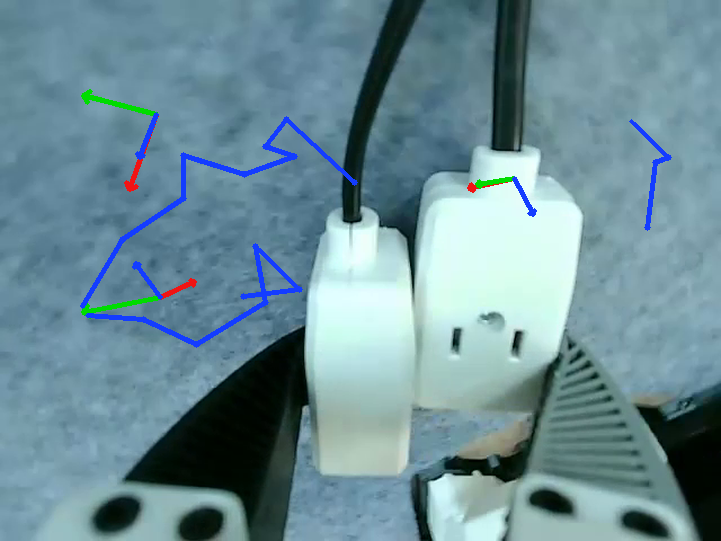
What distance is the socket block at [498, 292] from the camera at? About 9.8 cm
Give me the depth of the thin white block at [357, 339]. About 9.9 cm
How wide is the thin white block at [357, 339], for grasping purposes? About 2.1 cm
